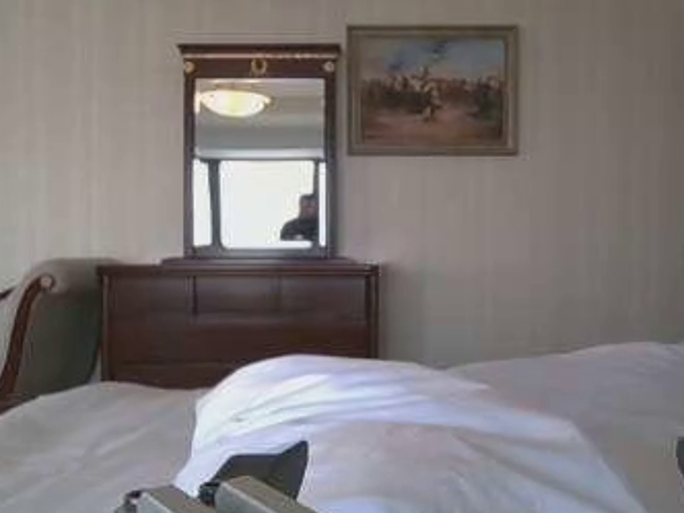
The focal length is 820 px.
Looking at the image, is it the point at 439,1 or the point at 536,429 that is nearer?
the point at 536,429

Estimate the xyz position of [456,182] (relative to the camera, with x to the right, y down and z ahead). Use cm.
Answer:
(51.6, -33.4, 363.7)

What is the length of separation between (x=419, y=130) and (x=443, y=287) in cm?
71.2

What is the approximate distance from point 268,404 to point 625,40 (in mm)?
3338

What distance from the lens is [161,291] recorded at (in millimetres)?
3331

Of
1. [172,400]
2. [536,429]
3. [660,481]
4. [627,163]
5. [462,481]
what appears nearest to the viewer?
[462,481]

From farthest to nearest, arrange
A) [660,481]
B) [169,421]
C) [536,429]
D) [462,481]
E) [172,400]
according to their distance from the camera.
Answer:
[172,400], [169,421], [660,481], [536,429], [462,481]

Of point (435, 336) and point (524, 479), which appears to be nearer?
point (524, 479)

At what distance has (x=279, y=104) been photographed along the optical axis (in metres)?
3.683

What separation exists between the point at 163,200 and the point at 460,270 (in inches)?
53.76

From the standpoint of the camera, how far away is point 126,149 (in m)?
3.795

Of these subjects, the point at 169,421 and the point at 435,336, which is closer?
the point at 169,421

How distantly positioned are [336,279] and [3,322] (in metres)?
1.249

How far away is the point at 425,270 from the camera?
12.002ft

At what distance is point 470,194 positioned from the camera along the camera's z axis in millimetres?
3630

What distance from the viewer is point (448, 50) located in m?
3.626

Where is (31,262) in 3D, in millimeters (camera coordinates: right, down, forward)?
(-1375, 30, 3848)

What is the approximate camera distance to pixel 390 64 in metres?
3.655

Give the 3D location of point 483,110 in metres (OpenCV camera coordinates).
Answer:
(0.634, -0.657, 3.613)

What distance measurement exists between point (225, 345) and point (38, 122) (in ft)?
4.617

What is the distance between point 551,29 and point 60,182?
2300 mm

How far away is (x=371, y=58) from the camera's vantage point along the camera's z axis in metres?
3.664

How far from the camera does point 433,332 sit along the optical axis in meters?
3.657
